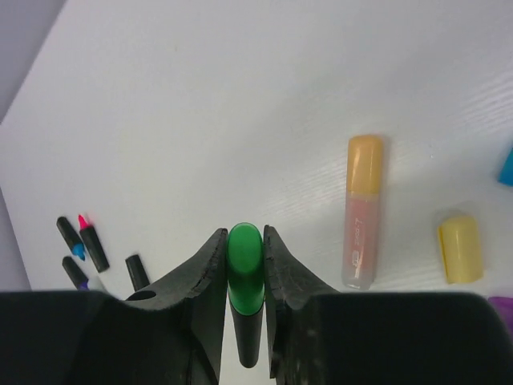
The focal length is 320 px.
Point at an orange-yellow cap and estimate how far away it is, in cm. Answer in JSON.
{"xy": [365, 164], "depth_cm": 21.8}
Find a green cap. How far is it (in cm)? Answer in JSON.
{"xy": [244, 269], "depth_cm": 12.5}
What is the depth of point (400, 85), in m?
0.214
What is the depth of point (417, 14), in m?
0.202
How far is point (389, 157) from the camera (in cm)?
22.4
